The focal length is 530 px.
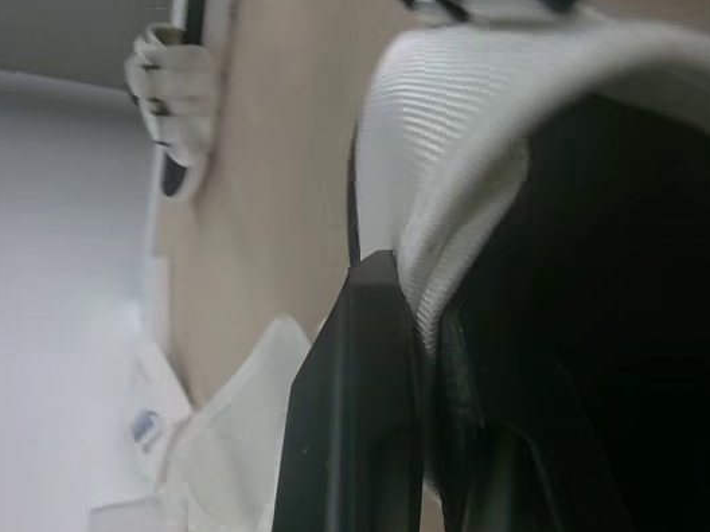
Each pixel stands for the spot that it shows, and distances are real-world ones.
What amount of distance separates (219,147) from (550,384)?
43.4 cm

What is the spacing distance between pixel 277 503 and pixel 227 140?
1.344ft

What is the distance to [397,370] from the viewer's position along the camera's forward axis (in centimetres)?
6.2

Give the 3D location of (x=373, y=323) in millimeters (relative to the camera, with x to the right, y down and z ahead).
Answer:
(2, 7, 66)

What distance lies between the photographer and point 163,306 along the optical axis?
2.071 feet

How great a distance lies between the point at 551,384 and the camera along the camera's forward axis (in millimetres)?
61

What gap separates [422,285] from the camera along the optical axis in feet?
0.232

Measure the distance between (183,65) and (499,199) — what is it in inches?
17.20

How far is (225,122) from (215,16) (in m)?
0.091

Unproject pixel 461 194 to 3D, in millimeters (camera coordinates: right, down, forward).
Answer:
(14, -9, 66)

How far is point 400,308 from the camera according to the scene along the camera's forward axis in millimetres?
67

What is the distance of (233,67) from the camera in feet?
1.397

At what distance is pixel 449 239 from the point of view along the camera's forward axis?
2.73 inches

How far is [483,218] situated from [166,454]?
1.757ft

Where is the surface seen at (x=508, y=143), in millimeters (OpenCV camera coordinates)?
(18, -14, 61)

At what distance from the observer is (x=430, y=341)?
69 millimetres

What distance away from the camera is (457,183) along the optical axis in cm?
6.6
